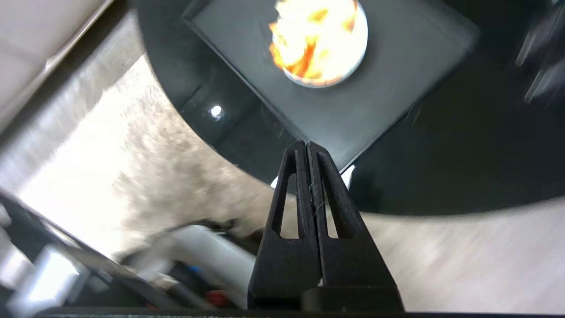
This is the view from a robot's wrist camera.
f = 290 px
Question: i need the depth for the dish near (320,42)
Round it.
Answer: ~14 inches

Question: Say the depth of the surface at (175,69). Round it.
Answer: ~19 inches

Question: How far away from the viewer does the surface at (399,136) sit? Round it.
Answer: ~15 inches

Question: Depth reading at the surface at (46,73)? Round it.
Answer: ~39 inches

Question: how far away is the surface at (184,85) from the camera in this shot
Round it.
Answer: ~18 inches

